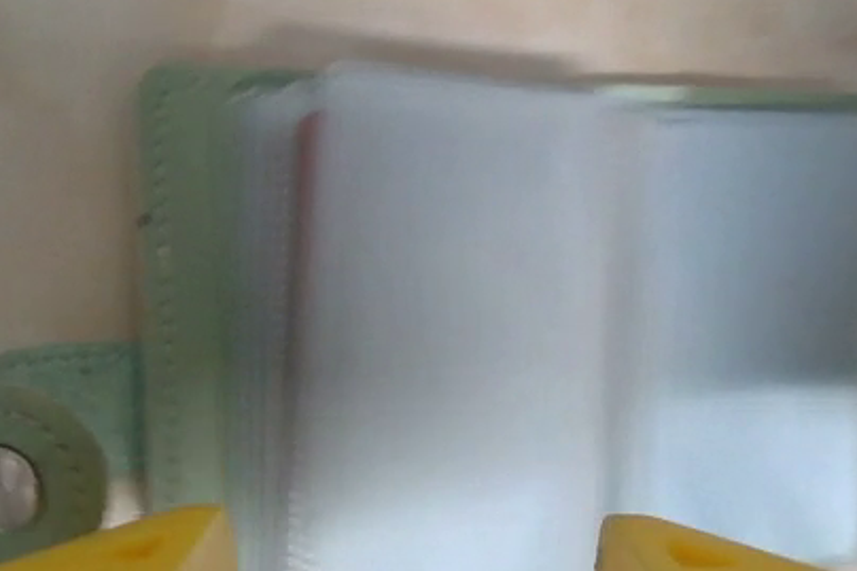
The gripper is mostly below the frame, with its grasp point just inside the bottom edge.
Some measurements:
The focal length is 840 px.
Operator: side-to-side offset of the card holder at pixel (743, 347) from fingertips
A. left 6 cm
B. right 6 cm
Robot: B.
Operator: i need the depth for the card holder at pixel (743, 347)
A. 17 cm
B. 4 cm
C. 7 cm
D. 11 cm
Robot: A.
